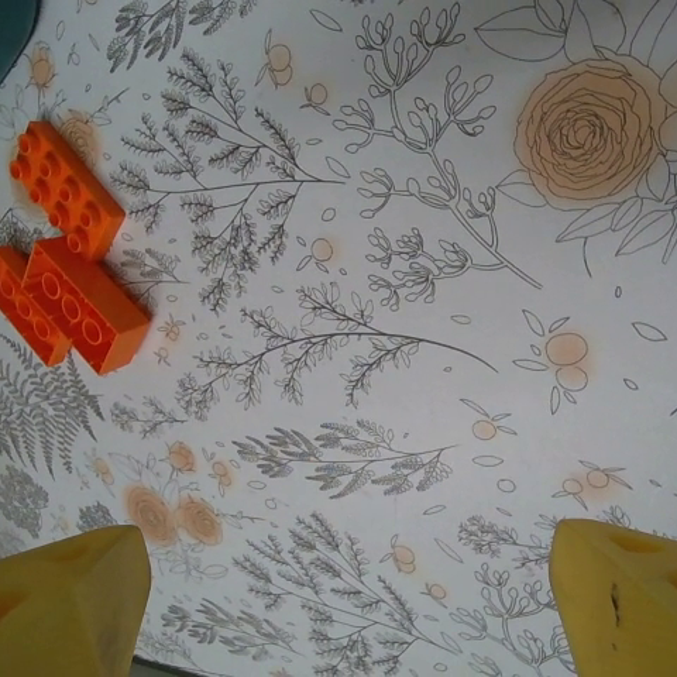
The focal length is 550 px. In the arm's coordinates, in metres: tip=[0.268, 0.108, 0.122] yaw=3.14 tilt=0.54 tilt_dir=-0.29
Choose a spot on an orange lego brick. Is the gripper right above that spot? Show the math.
Orange lego brick: at (79, 208)
Where the gripper would land: (510, 356)
Offset right in the picture ≈ -0.197 m
Offset up in the picture ≈ 0.048 m
Picture right, in the arm's axes = (cos(yaw), sin(yaw)) = (cos(3.14), sin(3.14)) = (-1.000, 0.002)
Picture up, in the arm's axes = (-sin(yaw), cos(yaw)) = (-0.002, -1.000)
Move = offset right × picture right + offset up × picture up = -0.197 × (-1.000, 0.002) + 0.048 × (-0.002, -1.000) = (0.197, -0.048) m
Goal = tip + move = (0.268, 0.108) + (0.197, -0.048) = (0.465, 0.060) m
Length of the move = √(0.197² + (-0.048)²) = 0.203 m
Lined up (within 0.02 m)? 0.203 ≥ 0.02, so no
